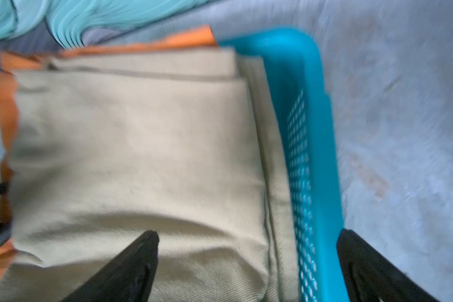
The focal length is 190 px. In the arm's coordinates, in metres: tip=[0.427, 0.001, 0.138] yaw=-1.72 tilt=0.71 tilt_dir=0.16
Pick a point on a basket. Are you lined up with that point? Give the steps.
Basket: at (288, 50)
Going straight down, the gripper lands at: (260, 220)
Error right in the image ≈ 0.025 m
Error up in the image ≈ 0.130 m
Image right, in the arm's axes = (cos(yaw), sin(yaw)) = (cos(-1.72), sin(-1.72)) = (-0.149, -0.989)
Image up, in the arm's axes = (-sin(yaw), cos(yaw)) = (0.989, -0.149)
Move = error right × image right + error up × image up = 0.025 × (-0.149, -0.989) + 0.130 × (0.989, -0.149) = (0.125, -0.044) m
Target = tip + move = (0.427, 0.001) + (0.125, -0.044) = (0.552, -0.043) m
Distance to move = √(0.125² + (-0.044)²) = 0.133 m
Lined up (within 0.02 m)? 0.133 ≥ 0.02, so no
